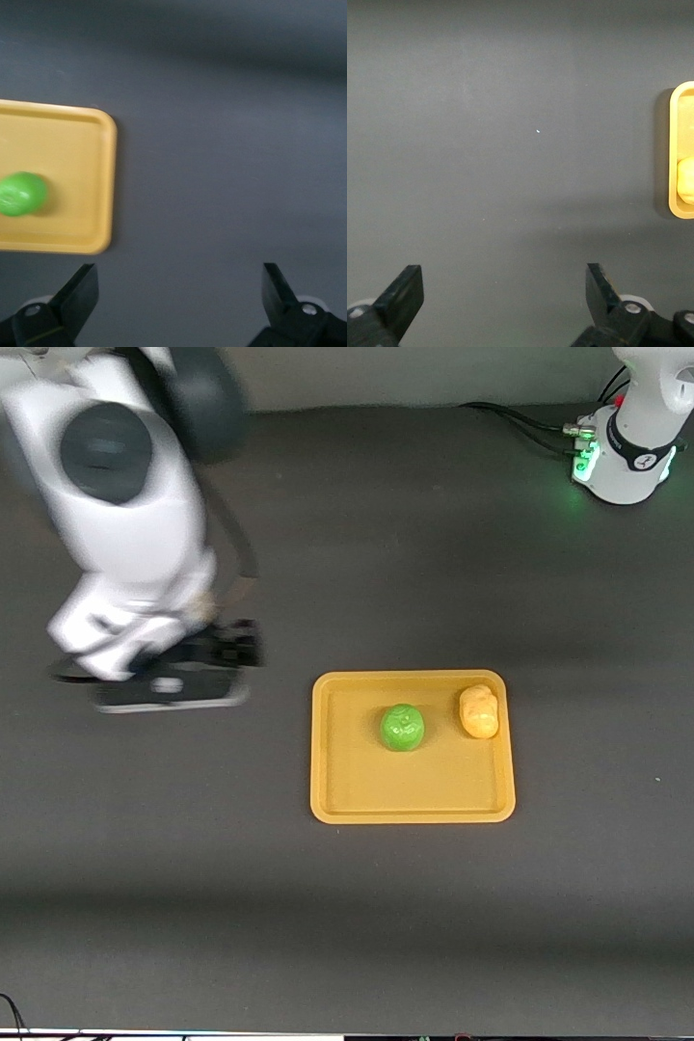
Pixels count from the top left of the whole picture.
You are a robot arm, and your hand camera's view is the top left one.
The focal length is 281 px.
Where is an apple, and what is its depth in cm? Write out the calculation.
Location: (19, 193)
Opposite edges: (14, 173), (24, 214)
Size in pixels = sqrt((24 - 14)^2 + (214 - 173)^2) = 42 px
Real size: about 7.1 cm
Distance from the camera = focal length * real size / size in pixels = 281 * 7.1 / 42 = 47.5 cm
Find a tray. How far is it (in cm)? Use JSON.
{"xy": [69, 144], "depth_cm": 51.3}
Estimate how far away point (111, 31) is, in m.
0.496
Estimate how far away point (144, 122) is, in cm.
52.4
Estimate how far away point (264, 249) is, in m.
0.587
